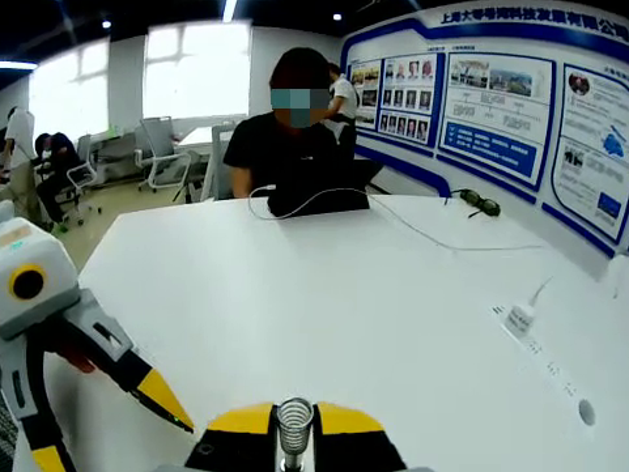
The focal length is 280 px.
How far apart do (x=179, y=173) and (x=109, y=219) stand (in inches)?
48.84

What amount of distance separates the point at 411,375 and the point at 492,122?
240.6 centimetres

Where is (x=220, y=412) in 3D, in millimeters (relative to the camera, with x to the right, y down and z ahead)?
(-73, 136, 174)

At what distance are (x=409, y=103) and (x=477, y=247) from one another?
2.86 m

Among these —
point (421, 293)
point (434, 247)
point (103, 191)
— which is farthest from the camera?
point (103, 191)

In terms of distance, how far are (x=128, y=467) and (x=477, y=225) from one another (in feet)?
2.68

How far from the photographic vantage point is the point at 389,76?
9.978 feet

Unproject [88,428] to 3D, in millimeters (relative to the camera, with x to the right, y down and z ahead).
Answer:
(-185, 149, 124)

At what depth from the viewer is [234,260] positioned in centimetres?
38.1

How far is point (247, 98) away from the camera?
399.6cm

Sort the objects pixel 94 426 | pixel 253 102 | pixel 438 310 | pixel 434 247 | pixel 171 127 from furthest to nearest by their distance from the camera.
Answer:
1. pixel 253 102
2. pixel 171 127
3. pixel 434 247
4. pixel 438 310
5. pixel 94 426

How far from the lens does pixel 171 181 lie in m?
1.86

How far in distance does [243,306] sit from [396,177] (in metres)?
3.28

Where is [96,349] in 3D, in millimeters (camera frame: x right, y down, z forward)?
(-142, 69, 126)

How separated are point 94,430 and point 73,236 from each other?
2.92 metres

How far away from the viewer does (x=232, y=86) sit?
12.515ft

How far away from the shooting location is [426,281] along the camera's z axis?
0.38m

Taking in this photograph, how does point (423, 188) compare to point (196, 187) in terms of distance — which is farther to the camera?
point (423, 188)

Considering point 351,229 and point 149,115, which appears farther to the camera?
point 149,115

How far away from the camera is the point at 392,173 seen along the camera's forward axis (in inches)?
131.82

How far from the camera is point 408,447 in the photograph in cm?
15.8

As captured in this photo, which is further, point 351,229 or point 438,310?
point 351,229

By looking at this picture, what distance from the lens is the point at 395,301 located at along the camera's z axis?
0.33 m
